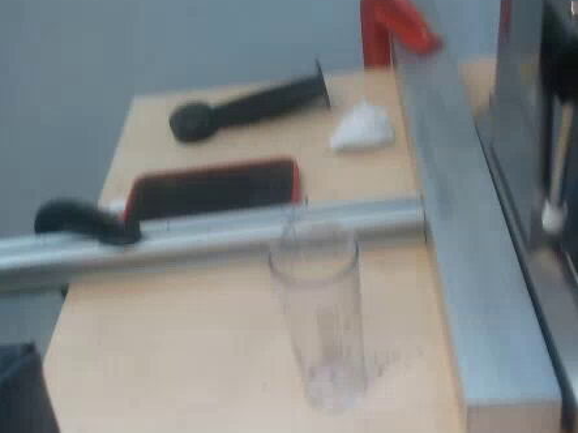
Of the red-edged black mat at (215, 187) and the wooden table at (174, 398), which lies nearer to the camera?
Options: the red-edged black mat | the wooden table
Answer: the wooden table
Of the metal rail at (174, 241) and the white crumpled scrap at (363, 127), which lies nearer to the camera?
Options: the white crumpled scrap | the metal rail
Answer: the metal rail
Of the thick metal bar at (467, 228) and the red clamp at (395, 17), which lies nearer to the camera?
Options: the thick metal bar | the red clamp
Answer: the thick metal bar
Tell me the width of the white crumpled scrap at (363, 127) in the real world.
Options: 50 millimeters | 107 millimeters
Answer: 50 millimeters
